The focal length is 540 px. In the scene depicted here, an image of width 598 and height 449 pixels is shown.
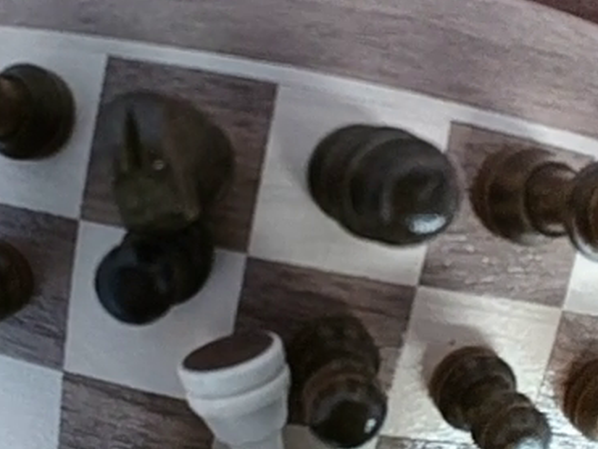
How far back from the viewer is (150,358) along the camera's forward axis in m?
0.094

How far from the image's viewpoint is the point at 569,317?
97mm

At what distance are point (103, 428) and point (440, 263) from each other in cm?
7.1

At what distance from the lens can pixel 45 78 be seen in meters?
0.081

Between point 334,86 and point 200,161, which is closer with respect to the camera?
point 200,161

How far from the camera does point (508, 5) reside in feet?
0.294

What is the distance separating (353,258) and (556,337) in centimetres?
4.4

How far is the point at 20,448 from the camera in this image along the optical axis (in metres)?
0.096

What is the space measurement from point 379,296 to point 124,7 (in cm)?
6.8

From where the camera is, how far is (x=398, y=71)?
90mm

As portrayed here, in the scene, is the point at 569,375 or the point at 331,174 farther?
the point at 569,375

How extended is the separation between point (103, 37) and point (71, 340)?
5.6 cm

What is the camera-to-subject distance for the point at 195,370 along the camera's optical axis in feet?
0.252

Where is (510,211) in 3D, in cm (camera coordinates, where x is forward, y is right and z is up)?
(8.4, 3.4, 0.2)

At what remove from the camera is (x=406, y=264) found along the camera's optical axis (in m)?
0.094

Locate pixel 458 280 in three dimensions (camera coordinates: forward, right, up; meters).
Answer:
(0.095, 0.029, -0.010)

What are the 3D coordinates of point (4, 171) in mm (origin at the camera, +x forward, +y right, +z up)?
(89, -54, 10)

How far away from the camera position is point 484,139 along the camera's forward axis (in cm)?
9.2

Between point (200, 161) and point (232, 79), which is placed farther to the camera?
point (232, 79)

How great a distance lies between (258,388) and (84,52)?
0.210ft
